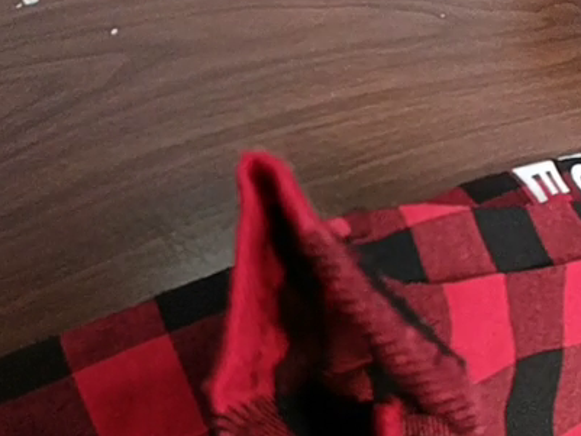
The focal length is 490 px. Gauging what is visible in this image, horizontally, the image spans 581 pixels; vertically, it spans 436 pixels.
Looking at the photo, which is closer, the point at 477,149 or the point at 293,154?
the point at 293,154

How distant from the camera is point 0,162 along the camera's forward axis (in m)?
0.189

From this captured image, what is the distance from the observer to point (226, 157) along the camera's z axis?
0.717 ft

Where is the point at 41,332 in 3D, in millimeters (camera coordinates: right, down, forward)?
(-98, 42, 170)

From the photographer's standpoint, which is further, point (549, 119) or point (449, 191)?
point (549, 119)

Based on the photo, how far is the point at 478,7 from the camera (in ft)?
1.052

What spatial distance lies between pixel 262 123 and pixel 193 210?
5.6cm

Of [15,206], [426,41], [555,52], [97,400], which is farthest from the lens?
[555,52]

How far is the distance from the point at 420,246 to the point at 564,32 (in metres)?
0.304

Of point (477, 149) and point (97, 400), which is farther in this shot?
point (477, 149)

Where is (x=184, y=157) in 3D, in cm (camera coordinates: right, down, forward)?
(-4.7, -2.7, 21.3)

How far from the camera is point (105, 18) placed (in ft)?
0.750

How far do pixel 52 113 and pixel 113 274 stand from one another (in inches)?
3.21

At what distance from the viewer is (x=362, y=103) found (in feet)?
0.827

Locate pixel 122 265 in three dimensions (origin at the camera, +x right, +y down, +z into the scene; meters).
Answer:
(-0.068, 0.018, 0.188)

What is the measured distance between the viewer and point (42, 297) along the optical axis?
17.5cm

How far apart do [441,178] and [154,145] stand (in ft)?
0.477

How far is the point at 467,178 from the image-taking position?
254 millimetres

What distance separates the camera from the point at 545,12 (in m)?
0.353

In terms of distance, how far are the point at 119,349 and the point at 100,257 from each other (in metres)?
0.041

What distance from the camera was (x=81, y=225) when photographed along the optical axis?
7.46 inches

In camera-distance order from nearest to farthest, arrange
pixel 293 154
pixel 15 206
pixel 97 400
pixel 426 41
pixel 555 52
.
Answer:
pixel 97 400
pixel 15 206
pixel 293 154
pixel 426 41
pixel 555 52
